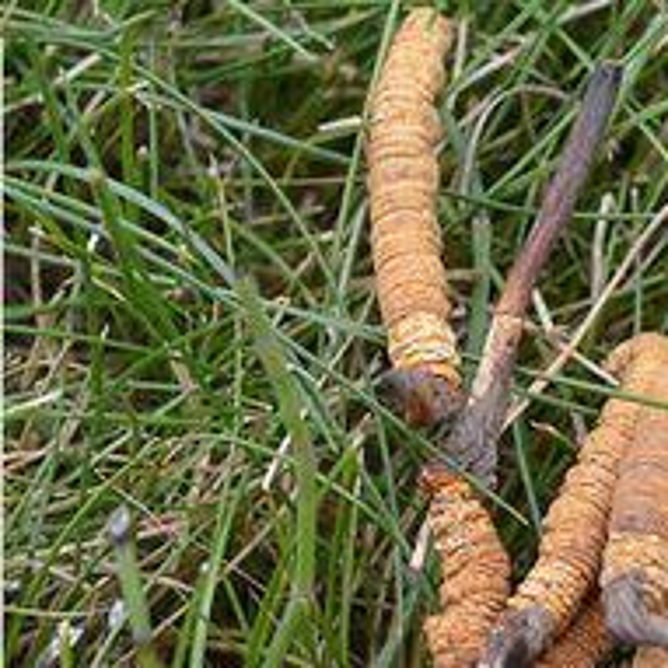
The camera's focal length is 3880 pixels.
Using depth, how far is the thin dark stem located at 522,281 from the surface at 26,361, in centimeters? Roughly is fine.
Just about 5 cm.
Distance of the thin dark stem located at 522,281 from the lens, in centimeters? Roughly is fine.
The camera is 38 cm from the thin dark stem located at 522,281.
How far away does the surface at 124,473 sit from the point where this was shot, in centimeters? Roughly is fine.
It's about 37 cm away.
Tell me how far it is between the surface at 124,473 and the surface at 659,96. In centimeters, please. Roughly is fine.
The distance is about 8 cm.
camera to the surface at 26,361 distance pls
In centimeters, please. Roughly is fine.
The depth is 39 cm.
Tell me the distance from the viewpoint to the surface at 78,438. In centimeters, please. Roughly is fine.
Close to 38 cm.
